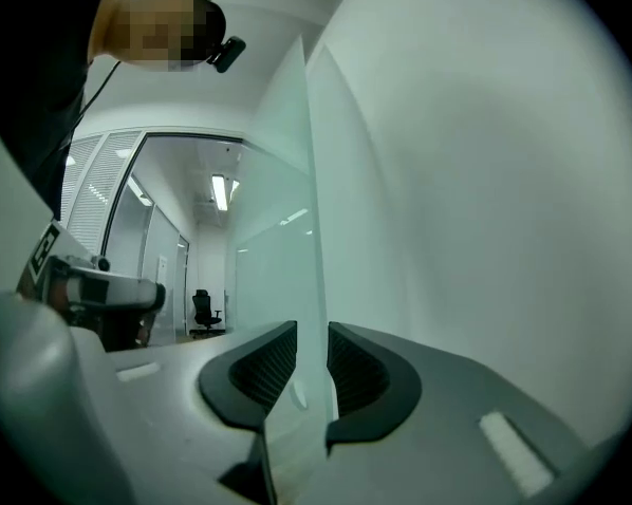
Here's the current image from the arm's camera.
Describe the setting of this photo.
An indoor office space with white walls
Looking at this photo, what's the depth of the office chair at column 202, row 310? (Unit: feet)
That's 9.2 feet.
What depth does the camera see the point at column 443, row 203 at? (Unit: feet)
It's about 0.5 feet away.
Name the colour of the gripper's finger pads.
Black
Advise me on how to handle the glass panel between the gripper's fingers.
Close the fingers on it slowly and gently, and avoid knocking or twisting it, since glass can crack.
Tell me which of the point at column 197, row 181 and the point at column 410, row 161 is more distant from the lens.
I'd go with the point at column 197, row 181.
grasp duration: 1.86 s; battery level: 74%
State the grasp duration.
The grasp duration is 1.86 s.
